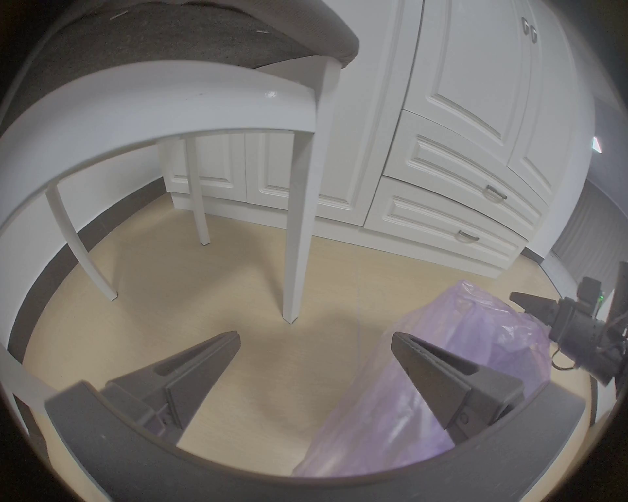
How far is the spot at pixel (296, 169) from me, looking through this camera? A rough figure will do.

Looks like 16 cm.

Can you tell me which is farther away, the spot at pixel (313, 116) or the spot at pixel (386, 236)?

The spot at pixel (386, 236) sits farther back.

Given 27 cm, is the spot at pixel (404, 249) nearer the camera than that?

no

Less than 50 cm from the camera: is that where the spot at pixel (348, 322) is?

yes

